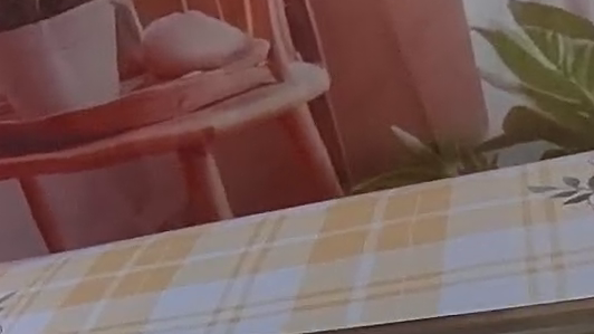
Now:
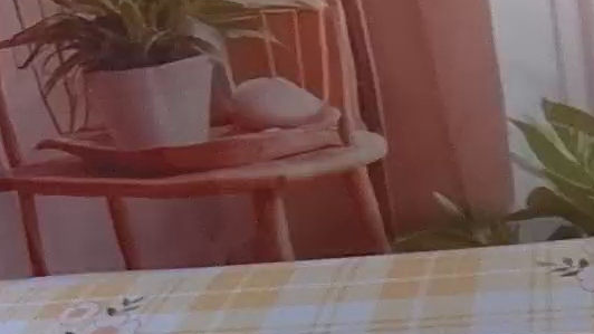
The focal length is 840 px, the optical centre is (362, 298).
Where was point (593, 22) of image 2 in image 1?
out of view
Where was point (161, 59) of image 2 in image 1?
[55, 9]
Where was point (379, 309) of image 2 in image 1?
[310, 278]
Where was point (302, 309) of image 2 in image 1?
[205, 289]
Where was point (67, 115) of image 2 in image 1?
out of view
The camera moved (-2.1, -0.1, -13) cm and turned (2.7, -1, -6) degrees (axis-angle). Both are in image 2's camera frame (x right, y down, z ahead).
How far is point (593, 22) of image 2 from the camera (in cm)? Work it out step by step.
Match in image 1: out of view, so can't triangulate
Depth by eye ~ 64.2 cm
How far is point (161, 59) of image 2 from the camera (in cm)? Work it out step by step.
Match in image 1: (55, 9)
Lens distortion: too large to triangulate
Depth by eye ~ 76.4 cm
